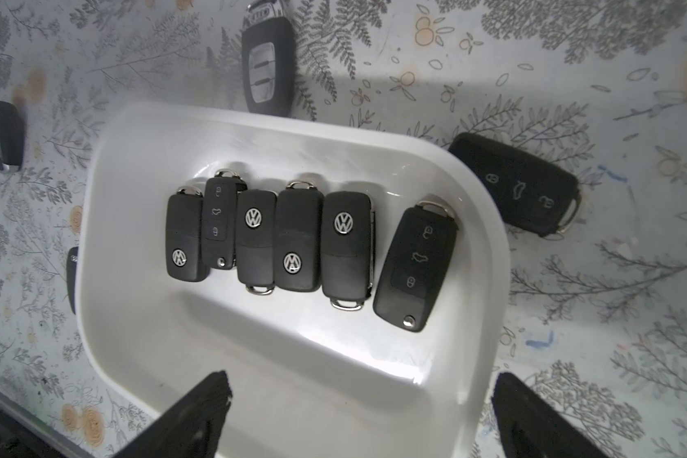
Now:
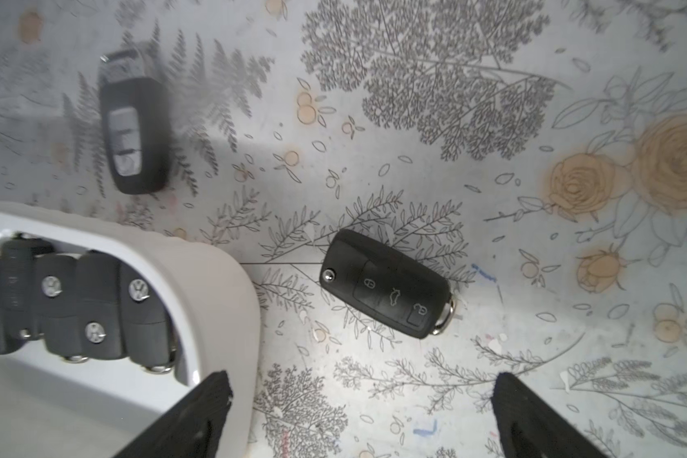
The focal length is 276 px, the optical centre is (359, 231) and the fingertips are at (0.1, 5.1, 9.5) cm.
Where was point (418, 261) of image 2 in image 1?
[542, 160]
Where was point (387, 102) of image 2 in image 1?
[507, 14]
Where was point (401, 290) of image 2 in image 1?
[526, 183]
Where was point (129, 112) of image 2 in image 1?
[268, 46]
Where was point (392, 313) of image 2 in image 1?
[515, 208]
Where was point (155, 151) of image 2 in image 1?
[286, 80]
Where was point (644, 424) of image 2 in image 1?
out of view
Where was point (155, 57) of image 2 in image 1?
[287, 4]
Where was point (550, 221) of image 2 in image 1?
out of view
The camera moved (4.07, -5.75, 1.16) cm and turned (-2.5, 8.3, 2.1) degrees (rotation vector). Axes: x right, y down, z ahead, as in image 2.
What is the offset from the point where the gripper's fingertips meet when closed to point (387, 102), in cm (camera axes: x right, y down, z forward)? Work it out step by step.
Match in image 1: (507, 14)
Lens distortion: small
Corrected for the turn = (507, 14) rotated by (2.5, -8.3, -2.1) degrees = (455, 4)
Shift in y = 4 - 102 = -98 px
Pixels from centre = 4 - 231 = -227 px
Depth = (focal length × move down - pixels from centre × move ahead) / shift = (276 × (-5.75) - (-227) × 1.16) / (-98) = (-1587 - (-263.32)) / (-98) = -1323.68 / (-98) = 13.5 cm
Right of the camera ≈ 1.4 cm
Down from the camera ≈ -5.9 cm
Offset = (right, down, depth) - fingertips = (1.4, -5.9, 13.5) - (0.1, 5.1, 9.5) = (1.3, -11.0, 4.0) cm
Would the fingertips close on that exact spot? no
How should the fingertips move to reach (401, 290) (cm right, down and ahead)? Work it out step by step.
Match in image 1: (526, 183)
Lens distortion: small
Corrected for the turn = (526, 183) rotated by (2.5, -8.3, -2.1) degrees = (475, 169)
Shift in y = 169 - 290 = -121 px
Pixels from centre = 169 - 231 = -62 px
Depth = (focal length × move down - pixels from centre × move ahead) / shift = (276 × (-5.75) - (-62) × 1.16) / (-121) = (-1587 - (-71.92)) / (-121) = -1515.08 / (-121) = 12.5 cm
Right of the camera ≈ 1.9 cm
Down from the camera ≈ 2.5 cm
Offset = (right, down, depth) - fingertips = (1.9, 2.5, 12.5) - (0.1, 5.1, 9.5) = (1.8, -2.6, 3.0) cm
Would the fingertips close on that exact spot? no
